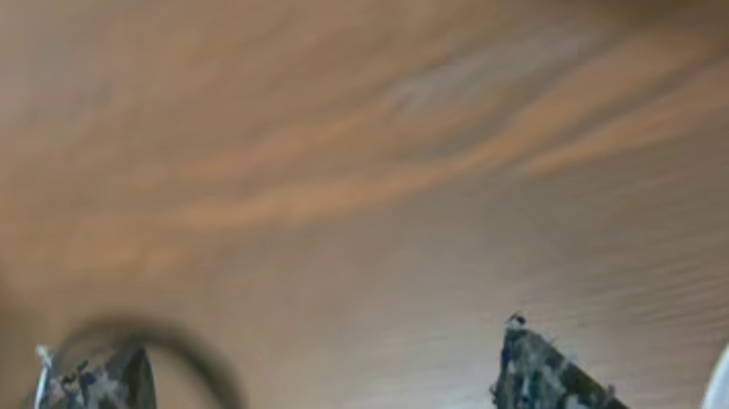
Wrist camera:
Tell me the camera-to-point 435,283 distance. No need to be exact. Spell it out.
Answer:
eleven inches
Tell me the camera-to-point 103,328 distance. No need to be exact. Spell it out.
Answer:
thirteen inches
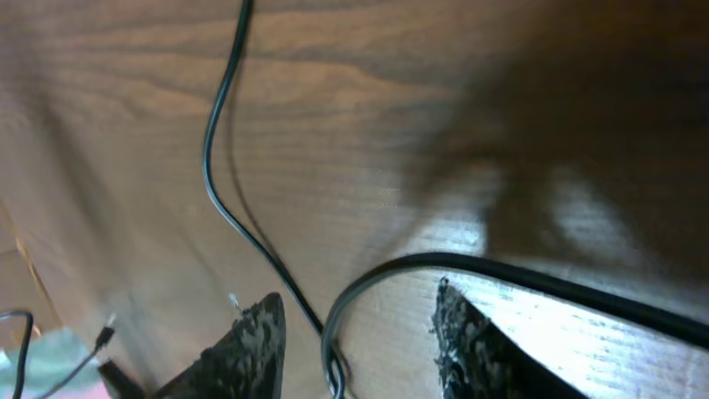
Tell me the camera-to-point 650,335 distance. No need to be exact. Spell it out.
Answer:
three inches
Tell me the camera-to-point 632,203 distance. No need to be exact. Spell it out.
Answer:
three inches
